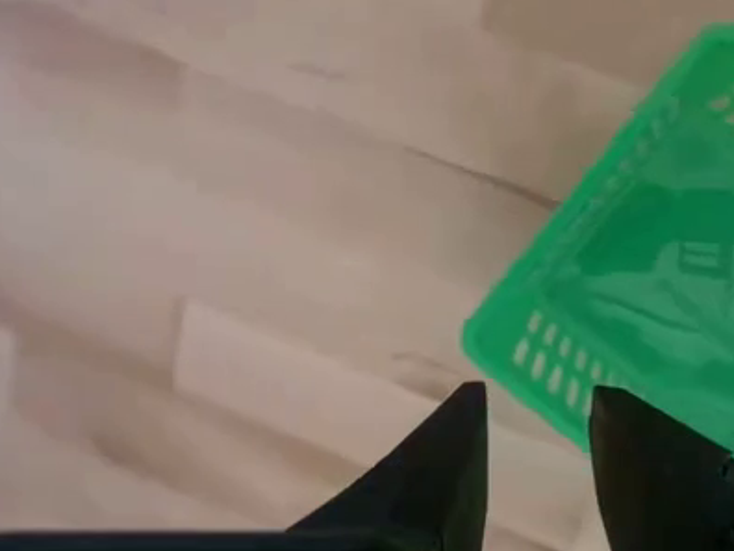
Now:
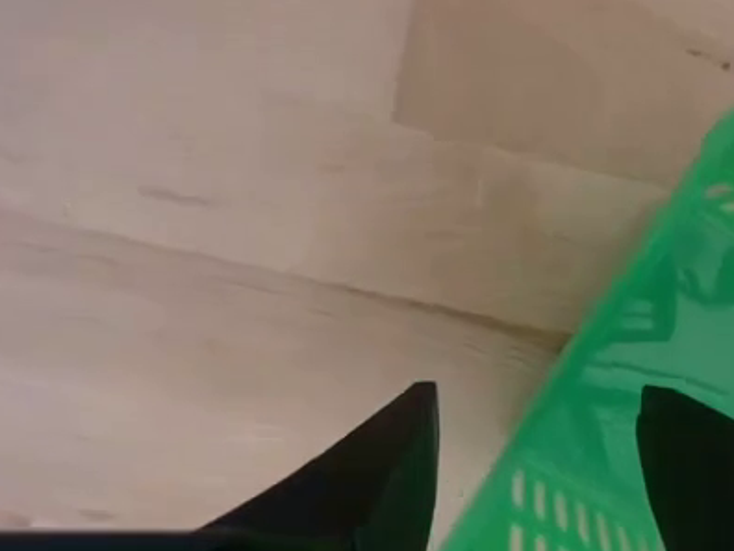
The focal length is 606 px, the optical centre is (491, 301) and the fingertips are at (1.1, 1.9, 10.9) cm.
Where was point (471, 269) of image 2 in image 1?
[519, 150]
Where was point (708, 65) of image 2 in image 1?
out of view
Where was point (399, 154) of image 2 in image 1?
[481, 55]
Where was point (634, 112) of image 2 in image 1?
[667, 37]
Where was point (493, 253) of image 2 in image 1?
[538, 139]
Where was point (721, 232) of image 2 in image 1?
[723, 141]
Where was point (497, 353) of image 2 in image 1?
[532, 220]
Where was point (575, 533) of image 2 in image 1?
[572, 362]
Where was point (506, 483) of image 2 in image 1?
[525, 315]
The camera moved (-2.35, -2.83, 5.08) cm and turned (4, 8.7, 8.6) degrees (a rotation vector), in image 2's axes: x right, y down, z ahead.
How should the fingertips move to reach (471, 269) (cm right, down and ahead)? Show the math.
Same point in image 1: (519, 150)
Lens distortion: small
With the camera's turn undone = (519, 150) rotated by (-4, -8.7, -8.6) degrees = (408, 198)
Disparity in y = 198 − 269 = -71 px
Pixels from centre = 198 − 301 = -103 px
Depth = (focal length × move down − pixels from centre × move ahead) / disparity = (606 × (-2.83) − (-103) × 5.08) / (-71) = (-1714.98 − (-523.24)) / (-71) = -1191.74 / (-71) = 16.8 cm
Right of the camera = (x − centre x) × depth / focal length = (471 − 491) × 16.8 / 606 = -0.6 cm
Down from the camera = (y − centre y) × depth / focal length = (269 − 301) × 16.8 / 606 = -0.9 cm
Offset = (right, down, depth) − fingertips = (-0.6, -0.9, 16.8) − (1.1, 1.9, 10.9) = (-1.7, -2.8, 5.9) cm
Between the fingers? no
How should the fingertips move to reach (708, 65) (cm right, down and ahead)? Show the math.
Same point in image 1: out of view, so can't triangulate
Depth ≈ 15.7 cm
Right of the camera = (x − centre x) × depth / focal length = (708 − 491) × 15.7 / 606 = 5.6 cm
Down from the camera = (y − centre y) × depth / focal length = (65 − 301) × 15.7 / 606 = -6.1 cm
Offset = (right, down, depth) − fingertips = (5.6, -6.1, 15.7) − (1.1, 1.9, 10.9) = (4.5, -8.0, 4.8) cm
Between the fingers? no
